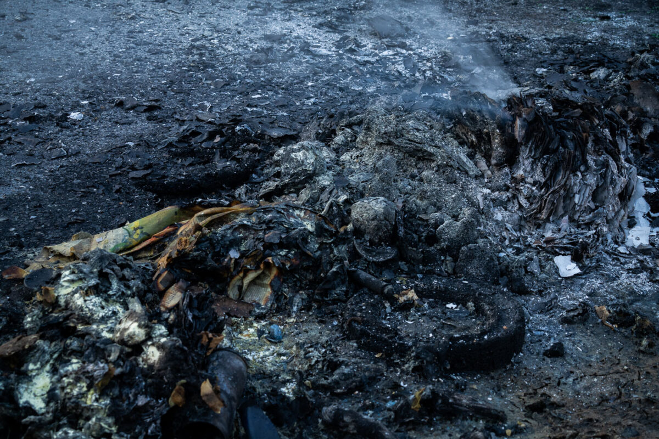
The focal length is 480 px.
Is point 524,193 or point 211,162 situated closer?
point 524,193

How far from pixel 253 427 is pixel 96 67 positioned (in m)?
7.35

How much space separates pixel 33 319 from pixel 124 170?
3041mm

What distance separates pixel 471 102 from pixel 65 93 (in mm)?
5971

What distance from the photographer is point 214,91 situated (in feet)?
25.0

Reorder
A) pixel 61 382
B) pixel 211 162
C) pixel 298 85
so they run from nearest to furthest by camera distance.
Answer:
pixel 61 382
pixel 211 162
pixel 298 85

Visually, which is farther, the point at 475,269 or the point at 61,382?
the point at 475,269

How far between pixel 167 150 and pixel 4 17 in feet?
20.1

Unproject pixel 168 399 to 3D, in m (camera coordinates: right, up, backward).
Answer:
(-0.89, -1.00, -2.67)

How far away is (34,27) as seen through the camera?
9195mm

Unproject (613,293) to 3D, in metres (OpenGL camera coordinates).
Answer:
(2.40, -0.63, -4.10)

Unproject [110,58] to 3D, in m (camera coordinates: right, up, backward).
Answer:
(-3.79, 2.79, -8.38)

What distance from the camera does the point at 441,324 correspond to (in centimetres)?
380

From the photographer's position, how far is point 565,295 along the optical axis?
411 cm

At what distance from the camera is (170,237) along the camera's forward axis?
434cm

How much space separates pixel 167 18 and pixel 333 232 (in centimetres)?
752

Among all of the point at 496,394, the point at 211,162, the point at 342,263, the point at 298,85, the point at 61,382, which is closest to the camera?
the point at 61,382

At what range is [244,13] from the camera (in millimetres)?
9984

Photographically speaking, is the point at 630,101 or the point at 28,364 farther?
the point at 630,101

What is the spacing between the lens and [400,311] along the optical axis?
392 cm

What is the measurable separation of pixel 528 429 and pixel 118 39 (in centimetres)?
911

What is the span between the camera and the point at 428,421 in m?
3.03

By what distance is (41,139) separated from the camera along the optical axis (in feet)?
20.8
